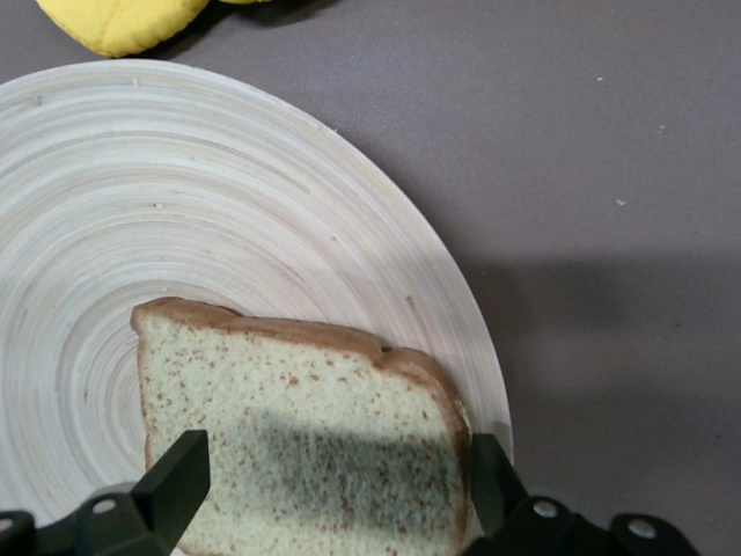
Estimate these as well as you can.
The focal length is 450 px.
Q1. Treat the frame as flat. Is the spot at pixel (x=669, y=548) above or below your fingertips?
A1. Below.

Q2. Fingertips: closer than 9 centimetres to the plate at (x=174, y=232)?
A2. No.

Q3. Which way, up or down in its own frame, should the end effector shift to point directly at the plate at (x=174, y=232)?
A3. Up.

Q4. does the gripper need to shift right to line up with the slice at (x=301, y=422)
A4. No.

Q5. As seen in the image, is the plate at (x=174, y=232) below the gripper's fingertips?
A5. No.

